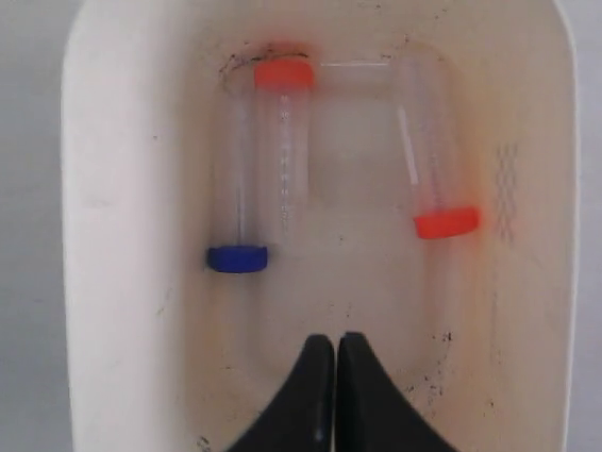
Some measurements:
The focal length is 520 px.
Prompt: What is the length of the orange-capped tube at x=282, y=76 at its widest or tallest, whichever is longer in centimetres?
Response: 11.1 cm.

Prompt: Report the longest visible dimension of the blue cap at x=237, y=260. Report lengths in centimetres.
Response: 3.8 cm.

Prompt: Is the orange-capped tube at x=282, y=76 small enough across to fit a 6.6 cm opening?
Response: Yes.

Prompt: In the real world, how wide is the blue cap at x=237, y=260 in centimetres?
Response: 1.7 cm.

Prompt: Could you work out the distance between the blue cap at x=237, y=260 and the orange-capped tube at x=282, y=76 in centimetres?
Response: 11.1 cm.

